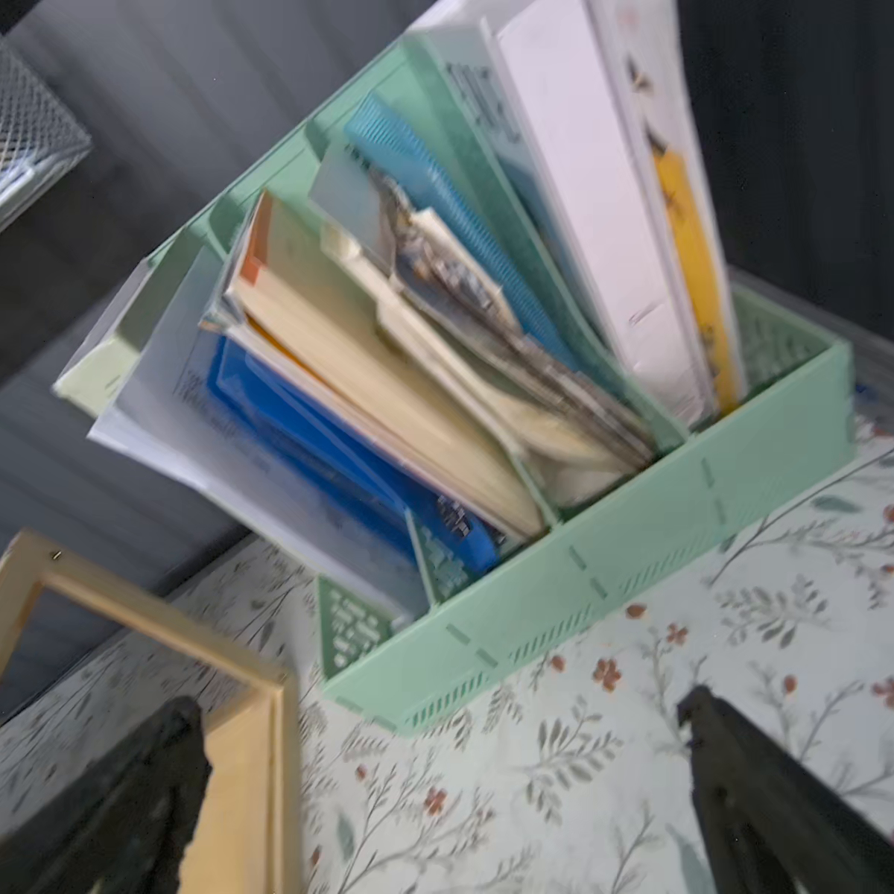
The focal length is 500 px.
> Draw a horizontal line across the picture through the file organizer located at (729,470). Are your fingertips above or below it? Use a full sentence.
The fingertips appear below the file organizer located at (729,470) in the picture.
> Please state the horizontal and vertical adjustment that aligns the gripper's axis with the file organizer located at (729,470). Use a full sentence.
To center the file organizer located at (729,470) on the tool axis, the gripper moves 15.6 cm to the right and 5.5 cm down.
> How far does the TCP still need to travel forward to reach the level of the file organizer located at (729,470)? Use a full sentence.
Depth-wise, along the approach, the file organizer located at (729,470) lies in front of the fingers by 18.7 cm.
